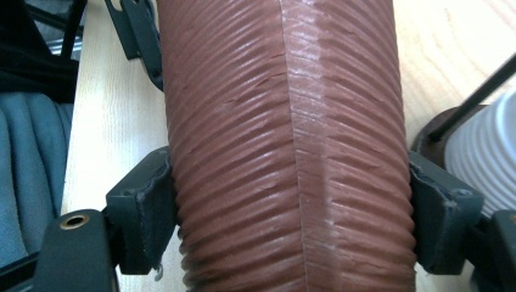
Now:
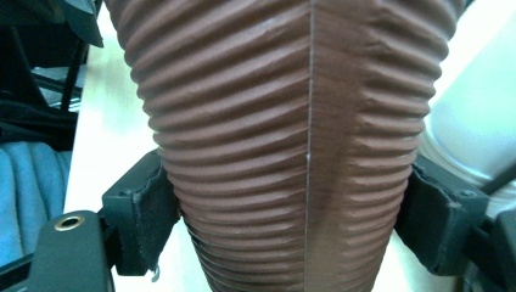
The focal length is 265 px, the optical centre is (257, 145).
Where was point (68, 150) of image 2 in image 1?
[70, 104]
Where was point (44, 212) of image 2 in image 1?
[44, 178]
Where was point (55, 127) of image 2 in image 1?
[55, 78]
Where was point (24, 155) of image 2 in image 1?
[21, 109]
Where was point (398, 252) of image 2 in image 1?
hidden
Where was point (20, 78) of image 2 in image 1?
[13, 13]
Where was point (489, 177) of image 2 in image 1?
out of view
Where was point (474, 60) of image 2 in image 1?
out of view
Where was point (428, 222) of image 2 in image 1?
on the gripper
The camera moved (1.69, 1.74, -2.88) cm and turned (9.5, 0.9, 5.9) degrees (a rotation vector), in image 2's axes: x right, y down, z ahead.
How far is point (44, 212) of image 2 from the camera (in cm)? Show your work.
Match in image 1: (44, 178)
Lens distortion: small
Corrected for the turn = (44, 178) rotated by (-9.5, -0.9, -5.9) degrees = (35, 248)
Shift in y = 248 - 212 = 36 px
Pixels from centre = 248 - 145 = 103 px
Depth = (focal length * move down - pixels from centre * move ahead) / shift = (265 * 1.74 - 103 * (-2.88)) / 36 = (461.1 - (-296.64)) / 36 = 757.74 / 36 = 21.0 cm
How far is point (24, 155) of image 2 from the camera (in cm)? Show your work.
Match in image 1: (21, 109)
Lens distortion: small
Corrected for the turn = (21, 109) rotated by (-9.5, -0.9, -5.9) degrees = (13, 178)
Shift in y = 178 - 155 = 23 px
Pixels from centre = 178 - 145 = 33 px
Depth = (focal length * move down - pixels from centre * move ahead) / shift = (265 * 1.74 - 33 * (-2.88)) / 23 = (461.1 - (-95.04)) / 23 = 556.14 / 23 = 24.2 cm
